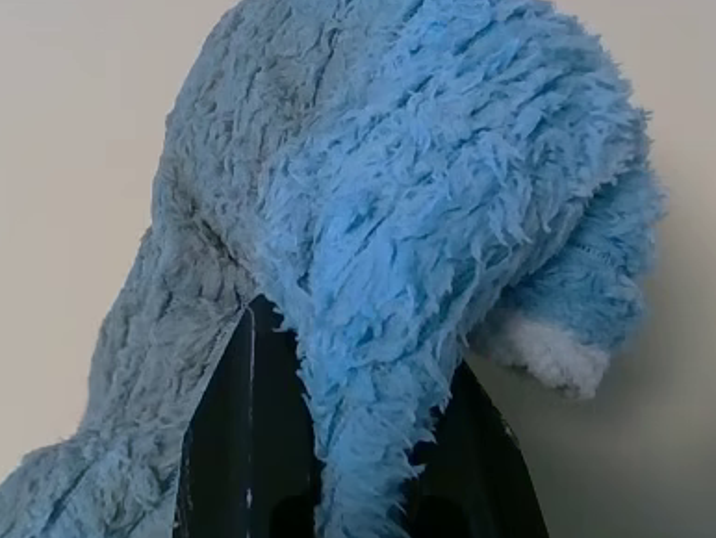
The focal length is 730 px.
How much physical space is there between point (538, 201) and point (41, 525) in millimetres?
81

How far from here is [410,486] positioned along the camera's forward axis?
0.078 metres

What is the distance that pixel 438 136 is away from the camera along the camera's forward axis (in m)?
0.087

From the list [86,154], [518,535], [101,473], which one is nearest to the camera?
[518,535]

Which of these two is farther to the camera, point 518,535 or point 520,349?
point 520,349

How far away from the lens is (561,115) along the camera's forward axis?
92mm

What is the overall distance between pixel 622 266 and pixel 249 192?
0.053 m

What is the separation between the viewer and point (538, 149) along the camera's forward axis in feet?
0.295

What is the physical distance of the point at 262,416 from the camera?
0.271ft

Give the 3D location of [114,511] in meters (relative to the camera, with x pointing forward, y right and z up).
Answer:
(0.101, -0.035, -0.034)

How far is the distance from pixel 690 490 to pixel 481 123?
0.077 m

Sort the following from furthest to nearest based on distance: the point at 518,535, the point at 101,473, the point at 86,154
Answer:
the point at 86,154, the point at 101,473, the point at 518,535

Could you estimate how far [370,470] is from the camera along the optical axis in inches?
3.04

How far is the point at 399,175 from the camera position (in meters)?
0.085

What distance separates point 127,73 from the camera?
20.7cm

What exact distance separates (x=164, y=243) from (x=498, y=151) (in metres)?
0.065

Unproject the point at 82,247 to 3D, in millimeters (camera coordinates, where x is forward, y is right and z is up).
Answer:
(177, -69, 5)

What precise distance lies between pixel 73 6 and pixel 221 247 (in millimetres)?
155

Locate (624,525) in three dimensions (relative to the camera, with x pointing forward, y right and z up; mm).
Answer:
(127, 44, -43)

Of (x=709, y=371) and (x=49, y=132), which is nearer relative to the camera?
(x=709, y=371)

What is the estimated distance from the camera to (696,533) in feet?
0.407

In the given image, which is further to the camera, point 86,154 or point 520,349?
point 86,154
